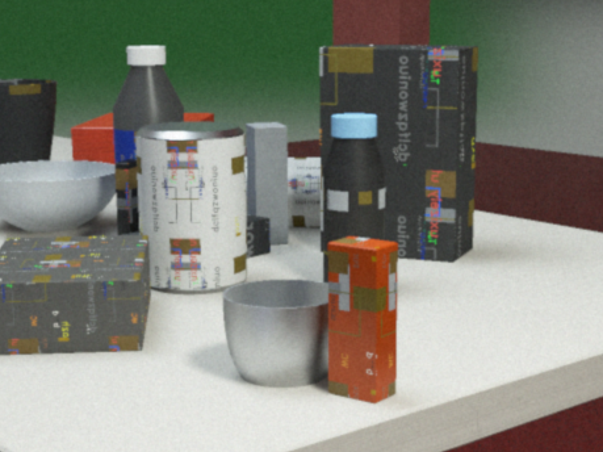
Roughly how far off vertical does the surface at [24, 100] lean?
5 degrees.
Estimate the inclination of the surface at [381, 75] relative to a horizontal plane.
90 degrees.
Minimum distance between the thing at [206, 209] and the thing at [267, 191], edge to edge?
0.09 m.
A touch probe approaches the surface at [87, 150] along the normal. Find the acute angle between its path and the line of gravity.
90 degrees.
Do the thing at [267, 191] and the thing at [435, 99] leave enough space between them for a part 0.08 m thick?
No.
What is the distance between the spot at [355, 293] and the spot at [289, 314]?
0.04 m.
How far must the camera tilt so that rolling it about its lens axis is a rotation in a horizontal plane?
79 degrees.
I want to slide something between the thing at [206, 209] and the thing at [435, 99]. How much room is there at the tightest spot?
0.10 m.
